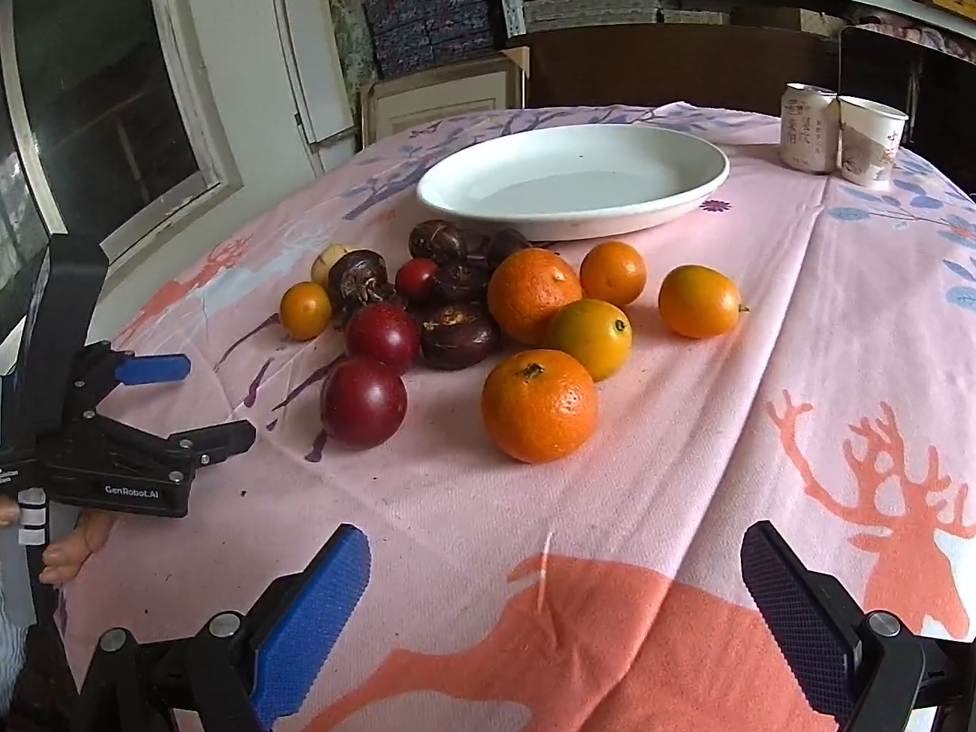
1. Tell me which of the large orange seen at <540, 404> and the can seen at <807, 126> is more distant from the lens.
That's the can.
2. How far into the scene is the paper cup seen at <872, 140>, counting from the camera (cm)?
30.7 centimeters, roughly.
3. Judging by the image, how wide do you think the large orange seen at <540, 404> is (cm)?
Around 4.3 centimeters across.
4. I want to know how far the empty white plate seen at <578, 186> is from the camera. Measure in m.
About 0.372 meters.
